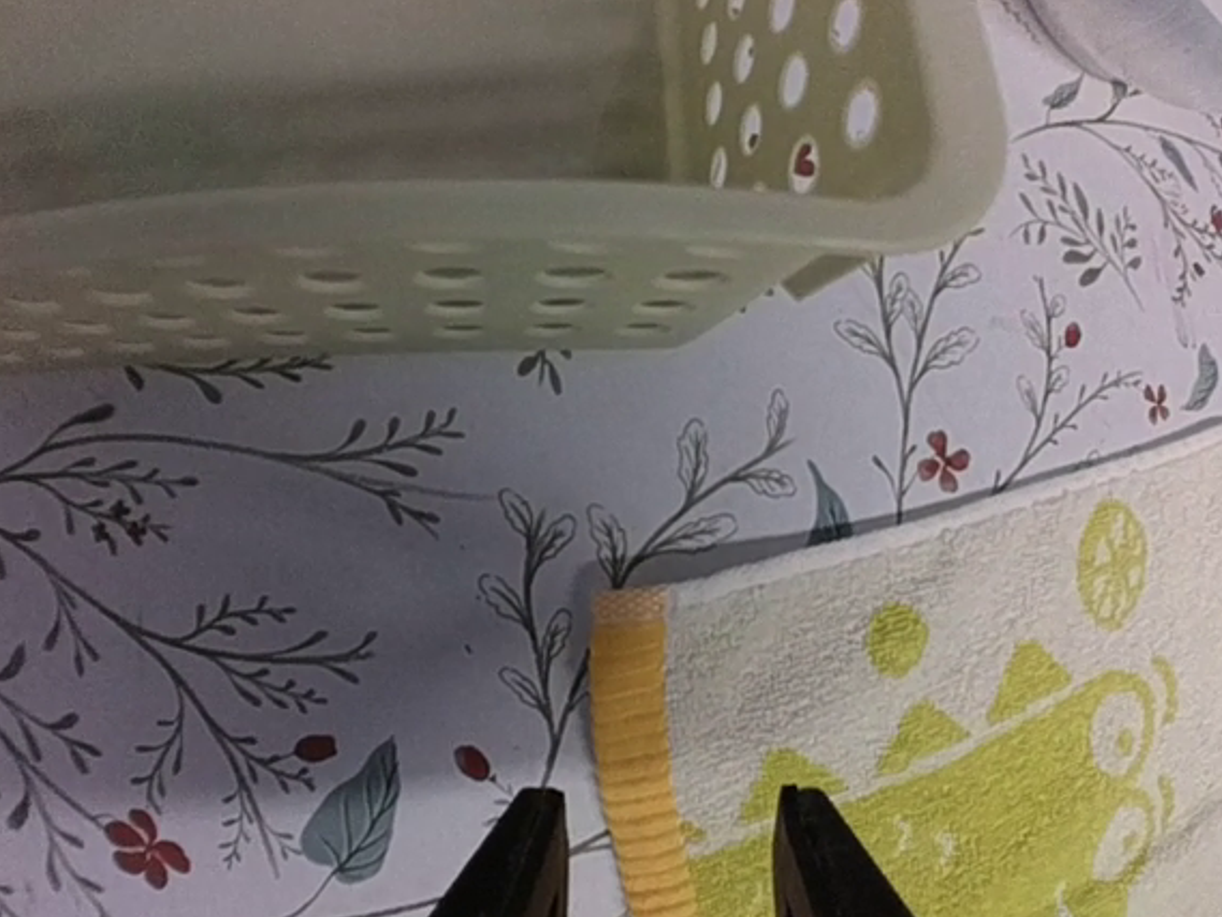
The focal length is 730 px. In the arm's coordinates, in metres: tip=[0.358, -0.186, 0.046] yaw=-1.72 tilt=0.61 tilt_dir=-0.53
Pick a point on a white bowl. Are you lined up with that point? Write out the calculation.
White bowl: pixel (1203, 24)
Going straight down, the gripper lands at: (617, 742)
Error right in the picture ≈ 0.128 m
Error up in the picture ≈ 0.158 m
Picture right, in the arm's axes = (cos(yaw), sin(yaw)) = (cos(-1.72), sin(-1.72)) = (-0.149, -0.989)
Picture up, in the arm's axes = (-sin(yaw), cos(yaw)) = (0.989, -0.149)
Move = error right × picture right + error up × picture up = 0.128 × (-0.149, -0.989) + 0.158 × (0.989, -0.149) = (0.137, -0.150) m
New position = tip + move = (0.358, -0.186) + (0.137, -0.150) = (0.495, -0.336) m
Distance to move = √(0.137² + (-0.150)²) = 0.203 m
Lined up (within 0.02 m)? 0.203 ≥ 0.02, so no
